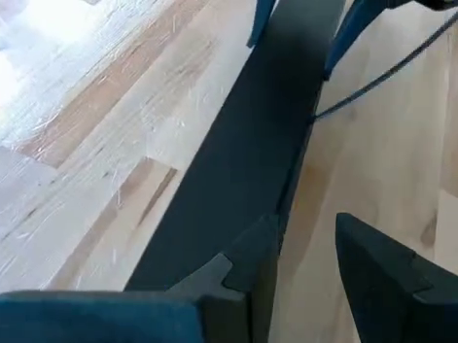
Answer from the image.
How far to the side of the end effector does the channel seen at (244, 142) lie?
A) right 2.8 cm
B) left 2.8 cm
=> B
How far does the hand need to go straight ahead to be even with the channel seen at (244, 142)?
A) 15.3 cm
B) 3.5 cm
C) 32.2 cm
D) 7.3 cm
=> D
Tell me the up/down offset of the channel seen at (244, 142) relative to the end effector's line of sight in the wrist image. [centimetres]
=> Up 1.2 cm.
